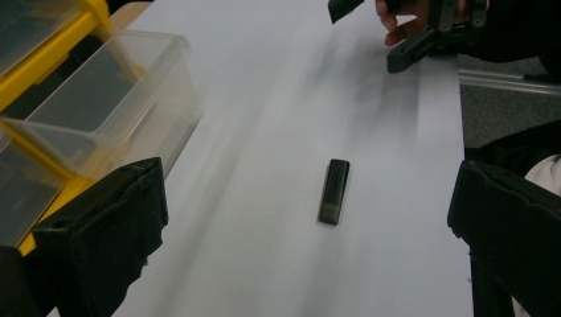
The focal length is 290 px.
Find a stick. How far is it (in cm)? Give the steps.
Position in the image: (334, 192)
Edges: (322, 189), (345, 193)
Span in pixels = √((345 - 322)² + (193 - 189)²) = 23 px
True span ≈ 1.9 cm
Depth = focal length × true span / span in pixels = 290 × 1.9 / 23 = 24.0 cm
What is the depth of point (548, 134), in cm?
33.6
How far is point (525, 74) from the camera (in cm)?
118.8
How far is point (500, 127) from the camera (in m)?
1.06
